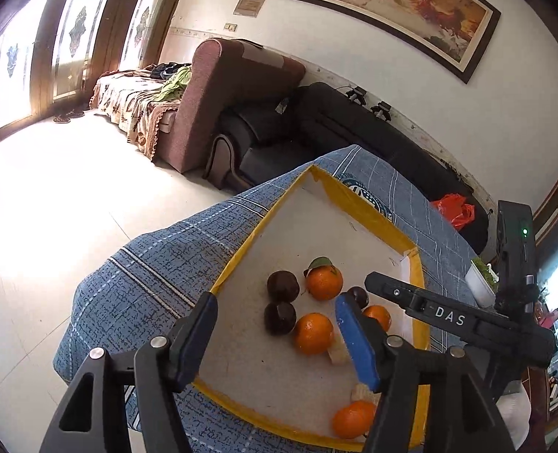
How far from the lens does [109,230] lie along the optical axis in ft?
3.012

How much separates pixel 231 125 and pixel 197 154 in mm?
315

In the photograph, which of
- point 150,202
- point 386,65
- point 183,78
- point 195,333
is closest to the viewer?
point 195,333

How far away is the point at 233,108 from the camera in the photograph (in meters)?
1.194

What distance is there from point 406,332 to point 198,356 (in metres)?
0.262

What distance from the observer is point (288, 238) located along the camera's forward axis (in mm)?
251

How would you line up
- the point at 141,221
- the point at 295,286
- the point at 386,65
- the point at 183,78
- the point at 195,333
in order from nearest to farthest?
the point at 195,333, the point at 295,286, the point at 141,221, the point at 386,65, the point at 183,78

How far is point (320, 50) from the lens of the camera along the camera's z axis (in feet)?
4.689

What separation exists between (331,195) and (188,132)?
1142 millimetres

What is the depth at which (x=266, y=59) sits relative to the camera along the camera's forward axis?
3.592 ft

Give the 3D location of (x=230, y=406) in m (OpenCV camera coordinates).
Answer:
(-0.026, 0.096, 0.092)

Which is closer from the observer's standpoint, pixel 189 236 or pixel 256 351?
pixel 256 351

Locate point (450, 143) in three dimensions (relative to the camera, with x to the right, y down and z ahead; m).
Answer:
(1.309, -0.648, 1.287)

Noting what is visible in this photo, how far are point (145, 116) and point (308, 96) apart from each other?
1.146m

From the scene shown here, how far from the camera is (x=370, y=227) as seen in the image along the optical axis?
0.345 m

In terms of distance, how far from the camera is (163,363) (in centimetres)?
5.8

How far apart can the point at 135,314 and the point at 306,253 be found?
0.598 feet

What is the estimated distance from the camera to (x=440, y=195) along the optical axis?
1296 mm

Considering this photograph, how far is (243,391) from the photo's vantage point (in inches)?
4.97

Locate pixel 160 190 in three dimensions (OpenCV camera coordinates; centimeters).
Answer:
(-71.9, -22.3, 123.6)

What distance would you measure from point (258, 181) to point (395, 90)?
4.152ft

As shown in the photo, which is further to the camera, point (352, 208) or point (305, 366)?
point (352, 208)

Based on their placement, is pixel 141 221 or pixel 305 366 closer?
pixel 305 366
